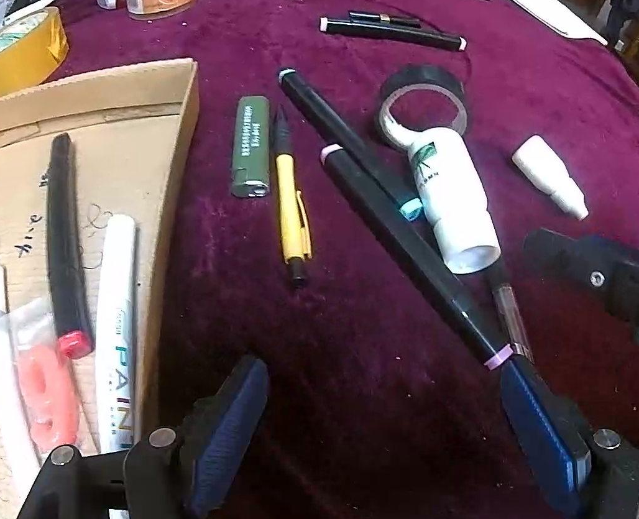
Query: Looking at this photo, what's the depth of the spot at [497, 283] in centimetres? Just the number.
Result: 17.7
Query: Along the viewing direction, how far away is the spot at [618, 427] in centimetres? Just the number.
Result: 14.2
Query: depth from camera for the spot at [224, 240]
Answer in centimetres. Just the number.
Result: 18.7
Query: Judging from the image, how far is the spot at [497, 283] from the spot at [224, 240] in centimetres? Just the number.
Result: 13.9
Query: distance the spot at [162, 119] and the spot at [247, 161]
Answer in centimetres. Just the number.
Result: 7.5
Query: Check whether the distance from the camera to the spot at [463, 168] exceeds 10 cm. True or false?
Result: true
